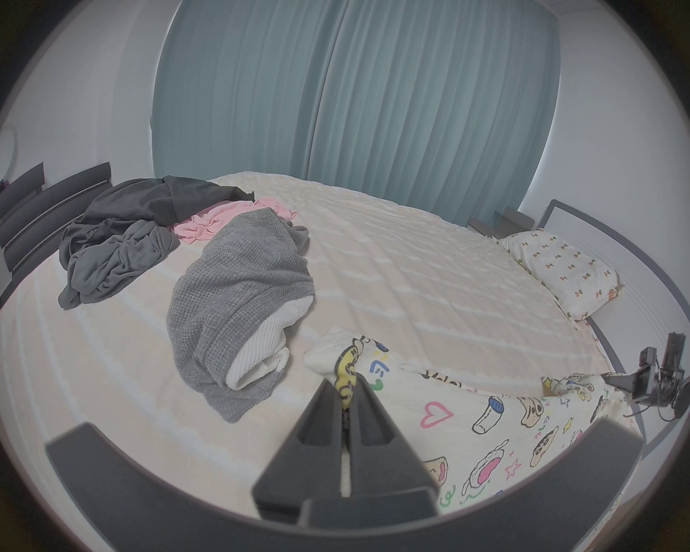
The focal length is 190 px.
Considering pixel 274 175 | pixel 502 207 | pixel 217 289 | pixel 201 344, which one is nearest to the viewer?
pixel 201 344

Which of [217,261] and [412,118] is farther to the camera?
[412,118]

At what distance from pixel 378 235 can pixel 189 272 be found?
1.521 feet

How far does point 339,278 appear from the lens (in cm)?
31.3

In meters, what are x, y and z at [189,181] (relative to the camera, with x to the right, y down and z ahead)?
(-0.335, -0.206, 0.305)

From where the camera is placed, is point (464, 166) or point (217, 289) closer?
point (217, 289)

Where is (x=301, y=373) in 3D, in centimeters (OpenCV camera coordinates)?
(-4.3, 10.0, 17.5)

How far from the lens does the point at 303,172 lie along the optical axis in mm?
1194

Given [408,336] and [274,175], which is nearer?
[408,336]

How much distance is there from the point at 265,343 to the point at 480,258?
740mm

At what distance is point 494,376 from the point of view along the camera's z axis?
204 millimetres

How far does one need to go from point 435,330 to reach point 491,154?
4.950ft

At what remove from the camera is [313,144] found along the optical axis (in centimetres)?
108.5

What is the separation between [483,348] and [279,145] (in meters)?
1.498

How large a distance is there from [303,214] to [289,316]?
1.362 ft

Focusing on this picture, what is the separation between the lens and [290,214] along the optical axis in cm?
41.6

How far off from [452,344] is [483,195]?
150.4 cm

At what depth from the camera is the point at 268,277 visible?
0.174 metres

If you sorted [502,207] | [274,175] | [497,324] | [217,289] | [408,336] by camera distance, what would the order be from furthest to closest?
1. [502,207]
2. [274,175]
3. [497,324]
4. [408,336]
5. [217,289]

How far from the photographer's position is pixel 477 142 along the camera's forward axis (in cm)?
94.0

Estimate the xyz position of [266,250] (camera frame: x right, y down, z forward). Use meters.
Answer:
(-0.090, -0.030, 0.207)

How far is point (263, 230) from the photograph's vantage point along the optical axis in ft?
0.799

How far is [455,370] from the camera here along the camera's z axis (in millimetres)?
206
